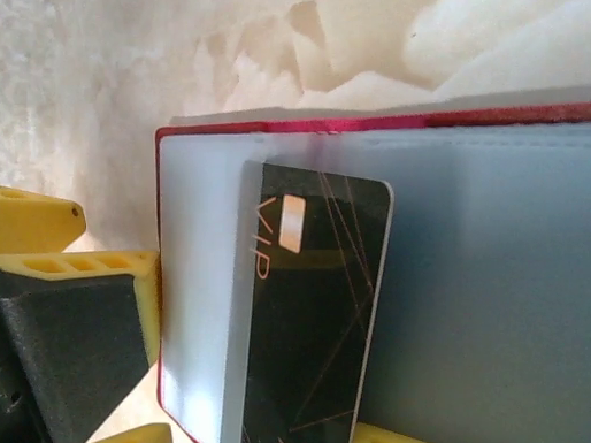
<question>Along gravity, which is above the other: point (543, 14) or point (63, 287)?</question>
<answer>Point (63, 287)</answer>
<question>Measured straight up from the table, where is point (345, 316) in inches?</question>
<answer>~0.8 in</answer>
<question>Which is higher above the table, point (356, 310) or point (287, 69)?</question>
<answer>Point (356, 310)</answer>
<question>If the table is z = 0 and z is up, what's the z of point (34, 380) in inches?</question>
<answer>~2.1 in</answer>
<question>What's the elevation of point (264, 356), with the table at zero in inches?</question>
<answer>~0.8 in</answer>
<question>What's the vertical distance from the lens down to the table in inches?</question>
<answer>~3.2 in</answer>
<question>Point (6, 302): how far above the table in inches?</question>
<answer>~2.4 in</answer>
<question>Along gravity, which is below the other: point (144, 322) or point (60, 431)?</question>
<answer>Point (144, 322)</answer>
